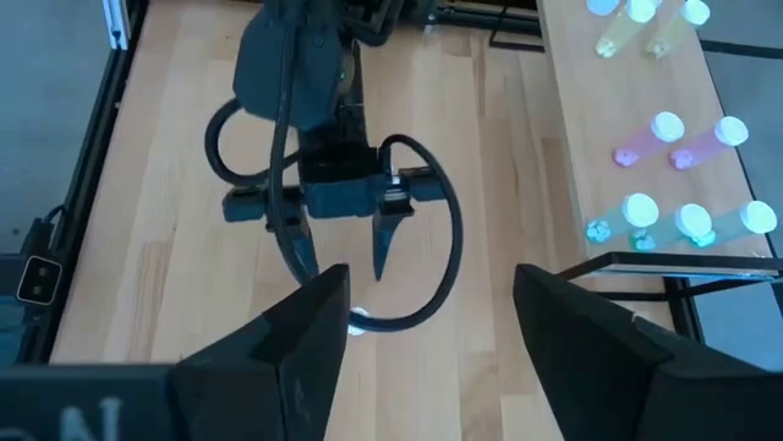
1. Would telling the robot to swing its gripper rightward in the camera frame send it away from it or toward it, with respect to the pink bottle seen at (722, 139)?
toward it
2. Of the right or left border of the picture, which does the pink bottle seen at (722, 139) sit nearer to?
right
3. Would pushing the white cap seen at (640, 207) toward the gripper mean moving it rightward in the camera's view?
no
